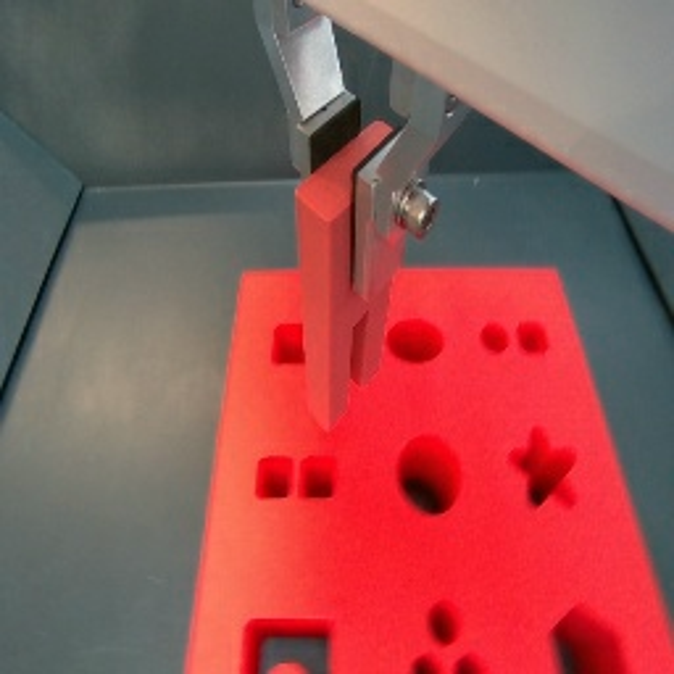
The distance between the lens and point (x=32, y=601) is 24.9 centimeters.
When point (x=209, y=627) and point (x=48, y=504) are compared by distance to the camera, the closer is point (x=209, y=627).
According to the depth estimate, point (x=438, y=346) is 27.9 centimeters from the camera.
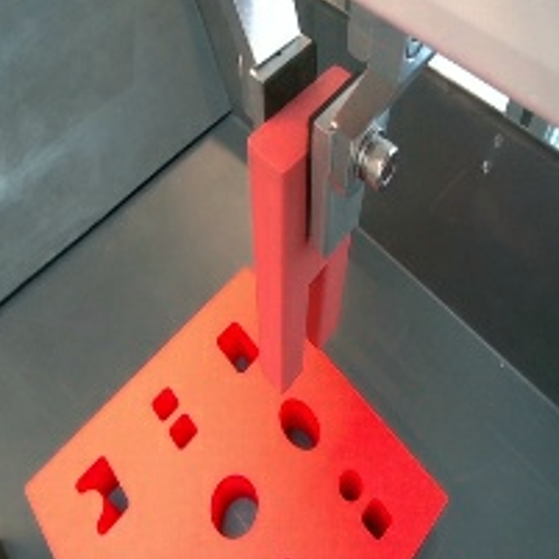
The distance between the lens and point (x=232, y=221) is 50.7 centimeters.
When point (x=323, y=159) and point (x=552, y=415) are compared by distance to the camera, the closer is point (x=323, y=159).
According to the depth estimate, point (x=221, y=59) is 56.8 centimeters from the camera.
